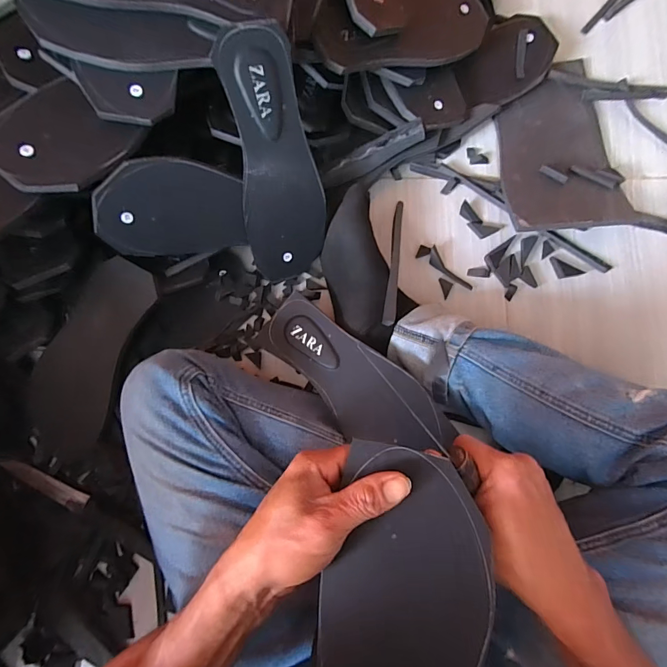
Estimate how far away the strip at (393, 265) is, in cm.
49.5
